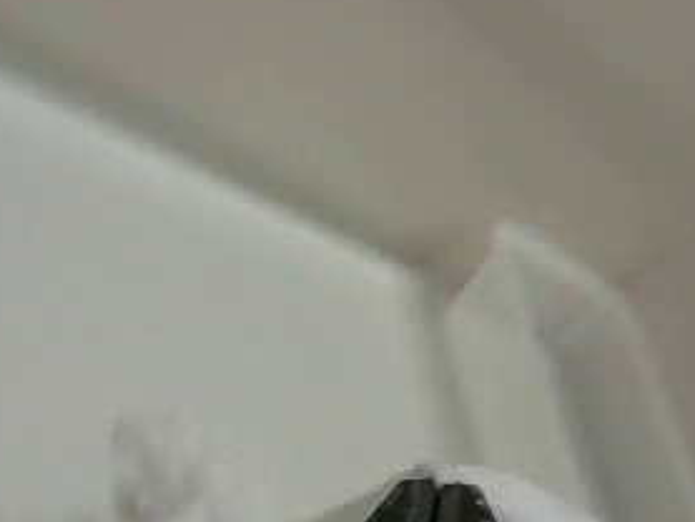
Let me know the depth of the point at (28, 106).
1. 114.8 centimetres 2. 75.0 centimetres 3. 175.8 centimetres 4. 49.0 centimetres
2

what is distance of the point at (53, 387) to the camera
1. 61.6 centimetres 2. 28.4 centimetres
1

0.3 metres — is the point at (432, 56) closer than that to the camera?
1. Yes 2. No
2

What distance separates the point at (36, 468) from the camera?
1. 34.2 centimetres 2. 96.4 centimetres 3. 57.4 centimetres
3

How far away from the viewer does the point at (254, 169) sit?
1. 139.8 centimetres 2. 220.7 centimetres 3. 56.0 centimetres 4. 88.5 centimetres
4

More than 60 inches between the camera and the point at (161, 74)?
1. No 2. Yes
1

